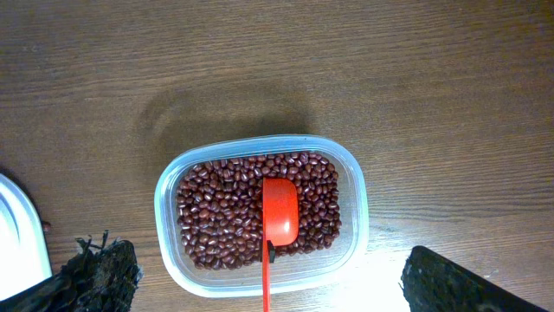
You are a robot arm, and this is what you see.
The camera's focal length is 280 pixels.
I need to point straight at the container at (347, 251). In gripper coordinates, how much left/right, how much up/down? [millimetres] 59 right, 96 down
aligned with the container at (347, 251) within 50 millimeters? no
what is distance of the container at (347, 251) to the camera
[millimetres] 229
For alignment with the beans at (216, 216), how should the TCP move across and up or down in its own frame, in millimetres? 47 left, 68 down
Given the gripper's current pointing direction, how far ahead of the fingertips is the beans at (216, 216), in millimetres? 114
